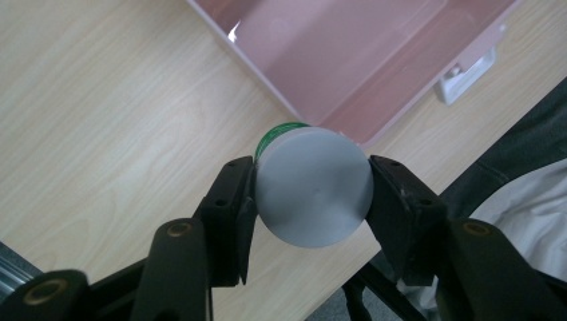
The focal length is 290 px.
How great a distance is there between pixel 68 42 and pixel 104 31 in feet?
0.11

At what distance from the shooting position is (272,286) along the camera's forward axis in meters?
0.33

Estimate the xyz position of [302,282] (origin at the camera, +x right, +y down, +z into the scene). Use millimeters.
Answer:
(22, 139, 330)

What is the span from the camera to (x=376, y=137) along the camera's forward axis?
17.4cm

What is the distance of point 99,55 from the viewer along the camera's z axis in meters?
0.26

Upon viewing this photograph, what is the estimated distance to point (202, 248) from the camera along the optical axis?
63 mm

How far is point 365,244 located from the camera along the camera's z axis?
0.33 metres

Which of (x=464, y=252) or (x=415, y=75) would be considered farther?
(x=415, y=75)

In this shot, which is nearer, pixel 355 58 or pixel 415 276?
pixel 415 276

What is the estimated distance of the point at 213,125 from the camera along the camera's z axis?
0.29 m

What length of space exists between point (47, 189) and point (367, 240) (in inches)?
13.17

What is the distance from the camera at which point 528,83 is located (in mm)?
318

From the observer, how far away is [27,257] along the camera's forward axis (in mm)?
289

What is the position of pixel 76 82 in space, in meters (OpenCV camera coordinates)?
(-0.191, -0.073, 0.266)

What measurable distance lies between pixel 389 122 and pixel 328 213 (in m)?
0.10

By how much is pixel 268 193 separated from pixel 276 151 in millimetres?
14

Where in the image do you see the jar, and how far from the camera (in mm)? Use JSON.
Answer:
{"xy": [312, 186], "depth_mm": 93}

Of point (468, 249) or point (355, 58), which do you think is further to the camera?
point (355, 58)
